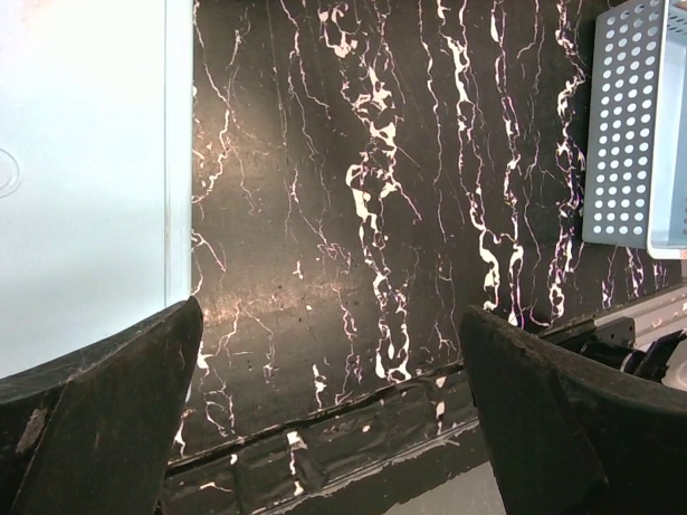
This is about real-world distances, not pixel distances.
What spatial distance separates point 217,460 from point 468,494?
296 mm

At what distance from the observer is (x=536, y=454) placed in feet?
0.307

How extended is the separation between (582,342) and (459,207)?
260 millimetres

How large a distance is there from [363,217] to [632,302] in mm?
444

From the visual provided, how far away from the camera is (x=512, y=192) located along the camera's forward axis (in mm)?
482

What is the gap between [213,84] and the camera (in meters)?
0.330

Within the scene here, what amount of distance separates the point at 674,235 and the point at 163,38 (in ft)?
2.242

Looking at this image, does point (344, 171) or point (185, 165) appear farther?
point (344, 171)

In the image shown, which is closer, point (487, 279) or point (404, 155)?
point (404, 155)

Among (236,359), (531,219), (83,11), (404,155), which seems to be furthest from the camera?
(531,219)

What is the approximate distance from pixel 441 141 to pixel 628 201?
0.230m

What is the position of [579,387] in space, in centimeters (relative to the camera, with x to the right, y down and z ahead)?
(4.2, 2.3, 7.9)

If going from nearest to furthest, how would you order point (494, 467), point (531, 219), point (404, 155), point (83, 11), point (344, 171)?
point (494, 467) < point (83, 11) < point (344, 171) < point (404, 155) < point (531, 219)

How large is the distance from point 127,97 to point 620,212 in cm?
50.2

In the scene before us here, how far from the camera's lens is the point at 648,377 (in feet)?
1.485

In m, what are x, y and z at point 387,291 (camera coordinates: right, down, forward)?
(0.041, 0.032, 0.418)

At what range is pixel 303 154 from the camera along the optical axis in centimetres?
36.8

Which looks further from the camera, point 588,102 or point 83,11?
point 588,102

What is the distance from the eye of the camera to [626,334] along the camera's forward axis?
1.931ft

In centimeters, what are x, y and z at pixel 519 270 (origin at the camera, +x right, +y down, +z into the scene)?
(19.9, 1.5, 49.8)

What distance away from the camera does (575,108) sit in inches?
20.39

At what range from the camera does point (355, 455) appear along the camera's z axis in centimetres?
42.0

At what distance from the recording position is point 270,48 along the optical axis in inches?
13.70
